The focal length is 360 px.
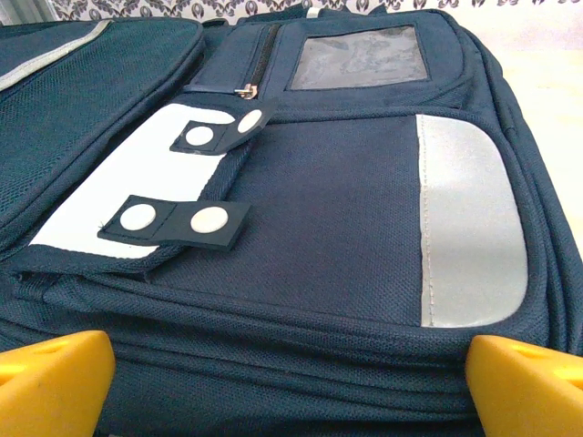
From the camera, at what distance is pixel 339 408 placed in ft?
0.340

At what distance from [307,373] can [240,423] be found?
0.025 m

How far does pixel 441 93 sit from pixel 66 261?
0.198 m

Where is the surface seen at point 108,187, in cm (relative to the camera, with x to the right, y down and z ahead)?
(-8.0, -1.6, 16.2)

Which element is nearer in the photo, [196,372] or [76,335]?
[76,335]

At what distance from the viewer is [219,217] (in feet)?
0.446

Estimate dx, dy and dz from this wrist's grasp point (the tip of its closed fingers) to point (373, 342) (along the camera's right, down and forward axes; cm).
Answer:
(2.3, -0.1, 0.3)

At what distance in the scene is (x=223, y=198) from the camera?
6.02 inches

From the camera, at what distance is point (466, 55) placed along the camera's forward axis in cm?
22.0

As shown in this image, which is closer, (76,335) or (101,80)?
(76,335)

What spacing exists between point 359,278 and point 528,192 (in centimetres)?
7.4

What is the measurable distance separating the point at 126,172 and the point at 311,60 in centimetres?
14.6

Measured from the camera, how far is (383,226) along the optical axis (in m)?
0.126

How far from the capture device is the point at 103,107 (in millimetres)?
206

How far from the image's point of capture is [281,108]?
20.2 centimetres

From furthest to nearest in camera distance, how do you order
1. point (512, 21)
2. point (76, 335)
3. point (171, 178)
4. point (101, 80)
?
point (512, 21)
point (101, 80)
point (171, 178)
point (76, 335)

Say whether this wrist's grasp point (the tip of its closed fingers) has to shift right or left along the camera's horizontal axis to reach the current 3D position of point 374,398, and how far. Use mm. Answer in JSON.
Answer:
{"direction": "right", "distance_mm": 25}

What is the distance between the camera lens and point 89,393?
0.280 feet

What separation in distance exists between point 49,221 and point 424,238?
0.487ft

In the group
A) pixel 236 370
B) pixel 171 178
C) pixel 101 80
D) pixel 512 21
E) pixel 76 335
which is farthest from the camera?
pixel 512 21

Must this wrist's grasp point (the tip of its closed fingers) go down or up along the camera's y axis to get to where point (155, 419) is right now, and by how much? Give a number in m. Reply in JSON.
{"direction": "down", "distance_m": 0.028}

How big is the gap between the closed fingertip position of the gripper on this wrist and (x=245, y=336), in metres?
0.021

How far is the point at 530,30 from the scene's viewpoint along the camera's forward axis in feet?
1.256

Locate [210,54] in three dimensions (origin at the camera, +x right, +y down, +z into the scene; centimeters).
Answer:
(-5.7, -12.8, 27.2)

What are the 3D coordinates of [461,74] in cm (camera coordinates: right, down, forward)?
(10.3, -8.6, 20.7)

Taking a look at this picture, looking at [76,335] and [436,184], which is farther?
[436,184]

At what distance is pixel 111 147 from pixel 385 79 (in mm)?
161
